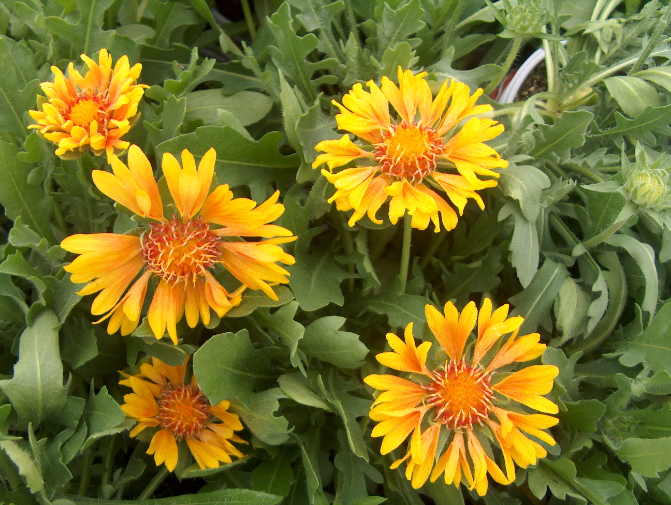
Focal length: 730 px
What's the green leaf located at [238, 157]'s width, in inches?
0.8 inches

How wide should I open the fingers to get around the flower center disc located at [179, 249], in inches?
1.1 inches

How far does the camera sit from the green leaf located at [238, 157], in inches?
11.1 inches

